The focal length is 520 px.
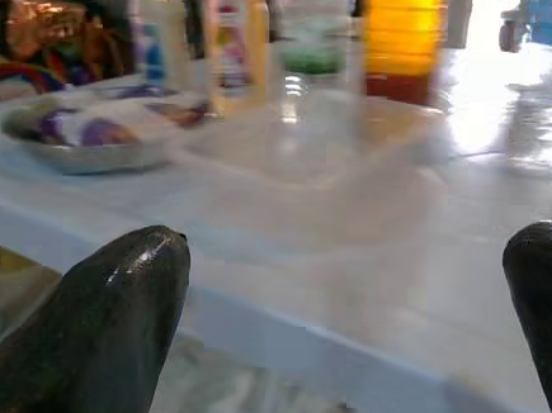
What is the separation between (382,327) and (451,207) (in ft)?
0.38

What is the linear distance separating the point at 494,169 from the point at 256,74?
22.4cm

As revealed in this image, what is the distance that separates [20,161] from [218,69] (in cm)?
17.2

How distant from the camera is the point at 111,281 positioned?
0.240 feet

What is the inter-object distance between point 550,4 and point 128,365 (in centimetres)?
31.6

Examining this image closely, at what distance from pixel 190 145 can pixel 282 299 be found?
194 millimetres

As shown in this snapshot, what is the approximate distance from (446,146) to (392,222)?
0.385 feet

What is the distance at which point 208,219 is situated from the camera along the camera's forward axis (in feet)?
0.94

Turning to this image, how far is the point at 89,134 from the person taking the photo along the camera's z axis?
35.4 centimetres

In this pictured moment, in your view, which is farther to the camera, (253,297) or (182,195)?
(182,195)

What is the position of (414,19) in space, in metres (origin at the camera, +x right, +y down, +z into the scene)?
(0.104, -0.140, 0.380)

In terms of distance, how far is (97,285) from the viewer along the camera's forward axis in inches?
2.83

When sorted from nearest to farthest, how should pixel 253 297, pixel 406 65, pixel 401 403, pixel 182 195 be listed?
pixel 401 403, pixel 253 297, pixel 182 195, pixel 406 65

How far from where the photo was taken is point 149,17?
49.3 centimetres

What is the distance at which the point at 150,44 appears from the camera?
0.50 meters

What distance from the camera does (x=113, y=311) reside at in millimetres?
69

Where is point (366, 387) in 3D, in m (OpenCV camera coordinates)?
(0.033, 0.067, 0.186)

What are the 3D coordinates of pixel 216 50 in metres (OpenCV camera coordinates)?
(-0.050, -0.132, 0.440)

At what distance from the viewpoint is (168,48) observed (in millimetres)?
513

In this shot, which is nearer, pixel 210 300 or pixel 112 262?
pixel 112 262

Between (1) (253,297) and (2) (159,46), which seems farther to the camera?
(2) (159,46)

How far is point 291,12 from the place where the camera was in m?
0.40

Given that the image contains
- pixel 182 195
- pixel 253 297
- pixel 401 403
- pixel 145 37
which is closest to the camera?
pixel 401 403
